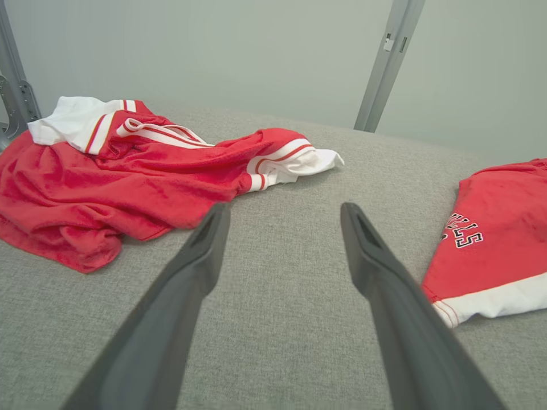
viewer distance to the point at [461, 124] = 77.9 centimeters
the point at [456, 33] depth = 62.2 centimeters
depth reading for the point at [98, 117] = 28.3 centimeters
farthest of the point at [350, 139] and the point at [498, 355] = The point at [350, 139]
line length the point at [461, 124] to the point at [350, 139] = 58.0 centimeters
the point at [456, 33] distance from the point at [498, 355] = 72.1 centimeters
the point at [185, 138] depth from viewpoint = 29.7 centimeters
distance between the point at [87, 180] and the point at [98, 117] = 9.0 centimeters
